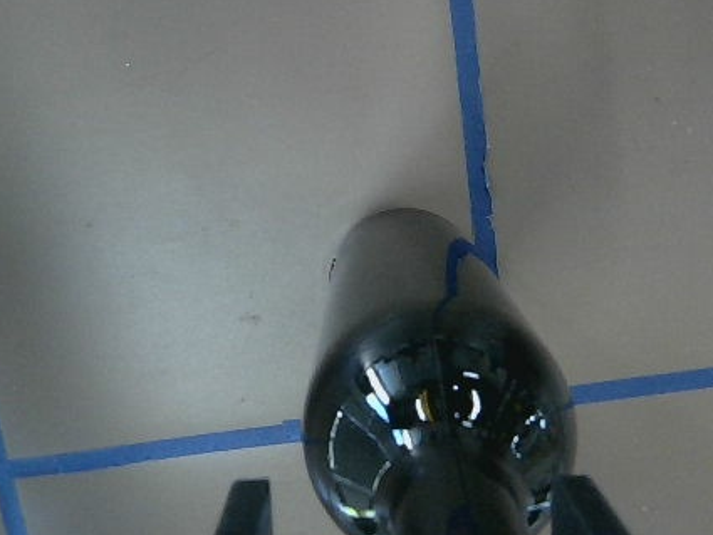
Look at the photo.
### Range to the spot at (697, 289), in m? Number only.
0.353

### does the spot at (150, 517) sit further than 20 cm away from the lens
yes

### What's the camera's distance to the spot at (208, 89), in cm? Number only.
32.9

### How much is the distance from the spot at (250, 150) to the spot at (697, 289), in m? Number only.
0.211

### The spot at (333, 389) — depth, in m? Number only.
0.198

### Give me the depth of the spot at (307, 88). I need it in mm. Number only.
329

